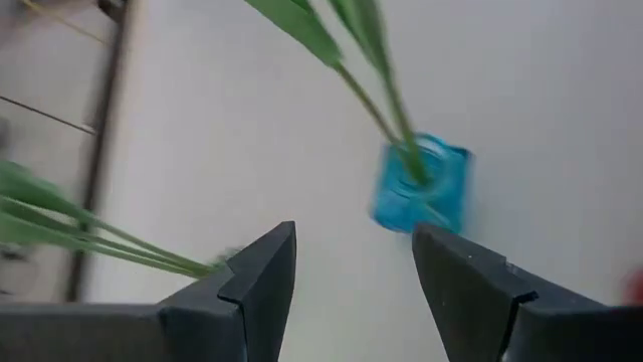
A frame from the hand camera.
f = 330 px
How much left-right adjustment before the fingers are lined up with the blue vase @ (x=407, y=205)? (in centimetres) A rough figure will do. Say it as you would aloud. right: five centimetres
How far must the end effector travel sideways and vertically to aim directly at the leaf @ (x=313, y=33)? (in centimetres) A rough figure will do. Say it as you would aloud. left: two centimetres, up: seven centimetres
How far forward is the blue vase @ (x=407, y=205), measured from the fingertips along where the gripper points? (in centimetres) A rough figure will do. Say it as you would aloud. twelve centimetres
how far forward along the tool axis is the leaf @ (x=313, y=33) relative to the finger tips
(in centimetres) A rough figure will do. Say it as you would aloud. seven centimetres
